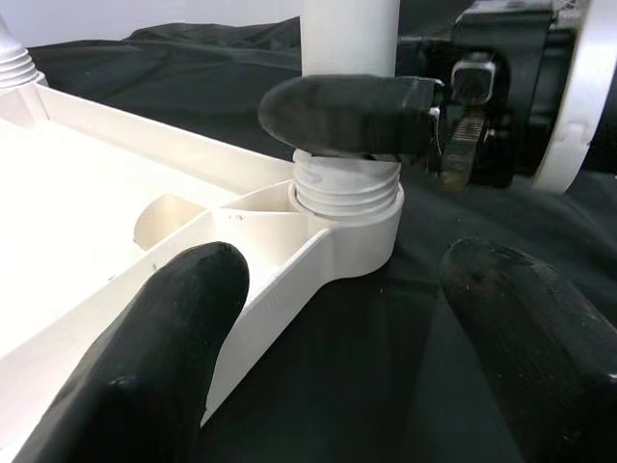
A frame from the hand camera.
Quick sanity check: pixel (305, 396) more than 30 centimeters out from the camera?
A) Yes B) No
B
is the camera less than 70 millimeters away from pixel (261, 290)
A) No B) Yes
A
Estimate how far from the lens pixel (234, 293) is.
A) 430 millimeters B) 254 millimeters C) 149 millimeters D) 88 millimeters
D
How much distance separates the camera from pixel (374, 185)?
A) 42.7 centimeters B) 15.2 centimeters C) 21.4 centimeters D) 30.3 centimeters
B
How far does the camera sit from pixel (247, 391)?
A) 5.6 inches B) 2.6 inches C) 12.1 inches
A
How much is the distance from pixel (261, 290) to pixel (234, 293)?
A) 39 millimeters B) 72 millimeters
A
